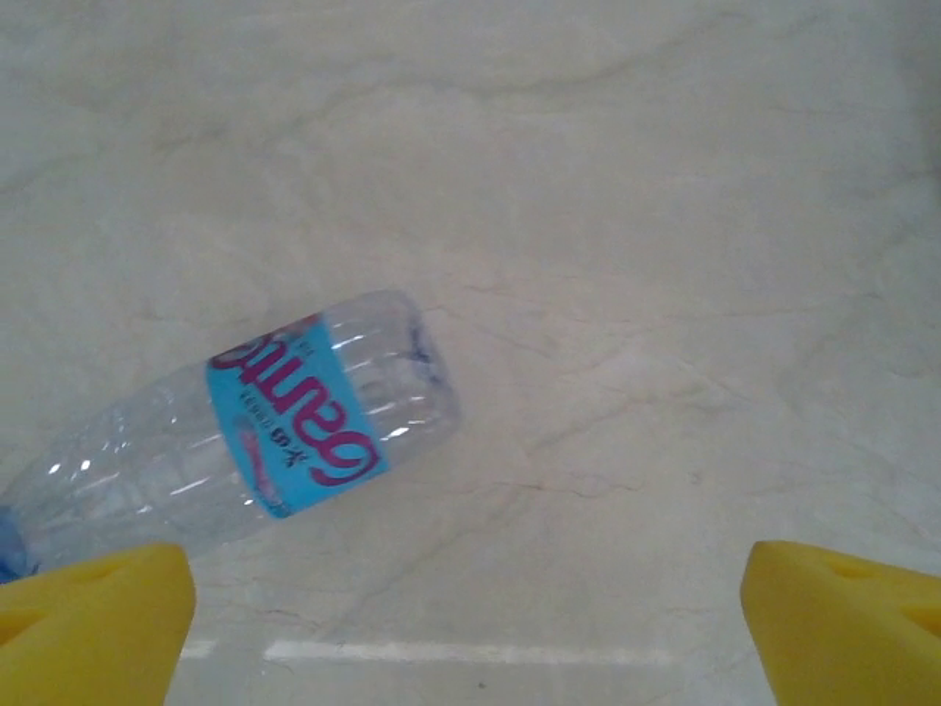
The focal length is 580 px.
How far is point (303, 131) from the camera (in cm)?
28.3
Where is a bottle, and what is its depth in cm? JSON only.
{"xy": [246, 437], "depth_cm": 19.9}
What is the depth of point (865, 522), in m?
0.327
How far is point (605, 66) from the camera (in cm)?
31.9
